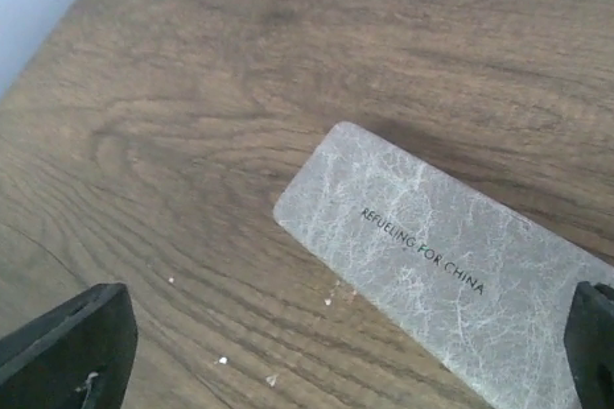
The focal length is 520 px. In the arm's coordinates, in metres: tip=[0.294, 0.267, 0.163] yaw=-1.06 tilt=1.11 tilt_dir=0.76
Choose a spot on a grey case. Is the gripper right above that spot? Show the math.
Grey case: at (464, 272)
Going straight down, the gripper lands at: (495, 400)
Gap right in the picture ≈ -0.005 m
Gap up in the picture ≈ 0.046 m
Picture right, in the arm's axes = (cos(yaw), sin(yaw)) = (cos(-1.06), sin(-1.06)) = (0.489, -0.872)
Picture up, in the arm's axes = (-sin(yaw), cos(yaw)) = (0.872, 0.489)
Move = gap right · picture right + gap up · picture up = -0.005 · (0.489, -0.872) + 0.046 · (0.872, 0.489) = (0.038, 0.027) m
Target = tip + move = (0.294, 0.267) + (0.038, 0.027) = (0.332, 0.294) m
Length of the move = √(0.038² + 0.027²) = 0.047 m
Lined up (within 0.02 m)? 0.047 ≥ 0.02, so no
